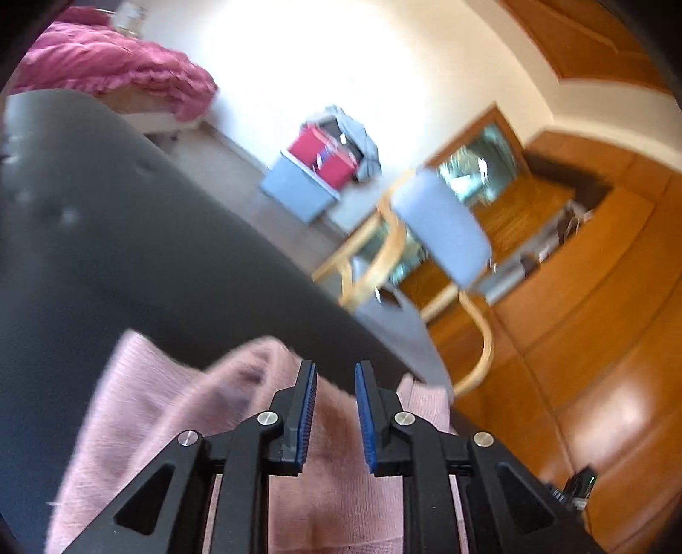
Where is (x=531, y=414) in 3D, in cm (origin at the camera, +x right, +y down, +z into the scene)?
(90.0, 53.8, 86.6)

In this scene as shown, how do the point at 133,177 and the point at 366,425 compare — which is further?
the point at 133,177

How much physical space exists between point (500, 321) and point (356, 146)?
1.543 meters

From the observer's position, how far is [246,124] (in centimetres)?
189.7

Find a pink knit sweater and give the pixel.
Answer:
(140, 409)

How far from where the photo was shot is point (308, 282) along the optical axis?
0.324 m

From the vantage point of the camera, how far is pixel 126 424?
9.2cm

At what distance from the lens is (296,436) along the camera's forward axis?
0.071m

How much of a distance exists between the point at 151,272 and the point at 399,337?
1.978ft

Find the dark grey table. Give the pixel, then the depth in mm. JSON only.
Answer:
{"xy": [128, 239], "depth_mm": 162}

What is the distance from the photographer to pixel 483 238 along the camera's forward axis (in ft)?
2.922

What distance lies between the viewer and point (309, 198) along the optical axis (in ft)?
6.404

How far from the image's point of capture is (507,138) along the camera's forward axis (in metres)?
1.849

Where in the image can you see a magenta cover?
(111, 64)

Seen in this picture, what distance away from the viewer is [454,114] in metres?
1.829

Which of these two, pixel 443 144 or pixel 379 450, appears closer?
pixel 379 450

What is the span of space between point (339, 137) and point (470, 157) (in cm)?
152.1

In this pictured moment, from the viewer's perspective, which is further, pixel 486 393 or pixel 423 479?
pixel 486 393

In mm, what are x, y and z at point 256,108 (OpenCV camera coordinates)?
(-700, -1671, 1816)

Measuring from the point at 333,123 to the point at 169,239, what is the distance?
1.902 m

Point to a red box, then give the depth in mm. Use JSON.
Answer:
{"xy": [336, 168], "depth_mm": 1789}
